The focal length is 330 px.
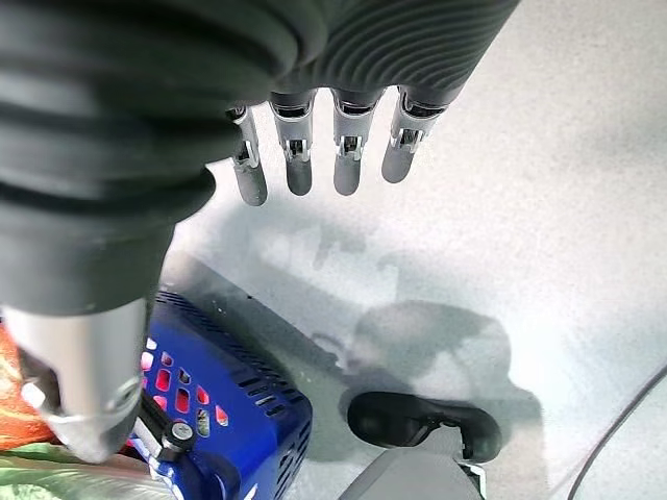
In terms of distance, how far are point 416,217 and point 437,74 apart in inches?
17.78

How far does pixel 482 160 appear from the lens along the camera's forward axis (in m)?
0.502

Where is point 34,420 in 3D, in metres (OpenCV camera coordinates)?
(-0.313, 0.171, 0.370)

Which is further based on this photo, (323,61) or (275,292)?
(275,292)

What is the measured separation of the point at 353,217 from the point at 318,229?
6.4cm

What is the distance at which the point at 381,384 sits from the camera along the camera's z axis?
1.678 feet

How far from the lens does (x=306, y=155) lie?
0.522 feet

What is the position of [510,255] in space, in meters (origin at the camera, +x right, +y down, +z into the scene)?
(0.277, -0.015, 0.479)

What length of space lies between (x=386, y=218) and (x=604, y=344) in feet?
1.100

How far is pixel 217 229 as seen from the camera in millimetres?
628

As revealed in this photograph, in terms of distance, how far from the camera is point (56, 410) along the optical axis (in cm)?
6.9

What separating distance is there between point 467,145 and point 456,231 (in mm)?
134

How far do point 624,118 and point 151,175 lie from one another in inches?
24.58

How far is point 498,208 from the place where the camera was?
0.489 meters

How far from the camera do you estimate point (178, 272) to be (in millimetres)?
645

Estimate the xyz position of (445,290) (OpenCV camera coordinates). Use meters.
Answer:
(0.193, 0.036, 0.500)

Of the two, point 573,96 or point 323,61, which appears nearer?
point 323,61

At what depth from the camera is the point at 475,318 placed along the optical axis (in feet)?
1.591

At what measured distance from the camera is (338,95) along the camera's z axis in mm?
126

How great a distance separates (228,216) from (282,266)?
14.9 centimetres
